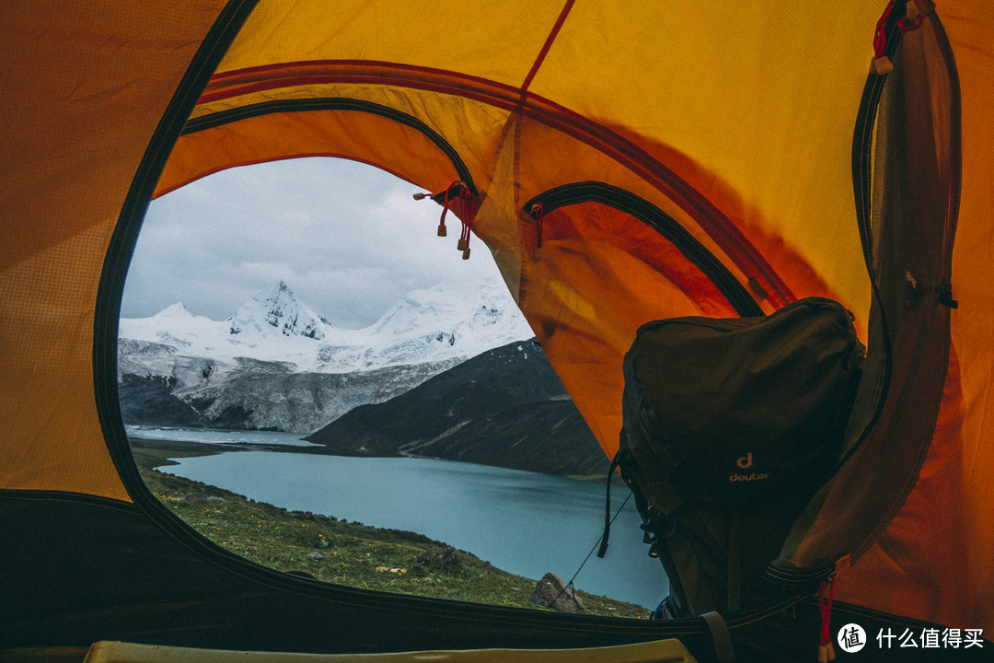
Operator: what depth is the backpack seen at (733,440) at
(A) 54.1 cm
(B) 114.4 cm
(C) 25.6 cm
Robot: B
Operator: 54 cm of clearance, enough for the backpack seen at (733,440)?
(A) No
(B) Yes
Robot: B
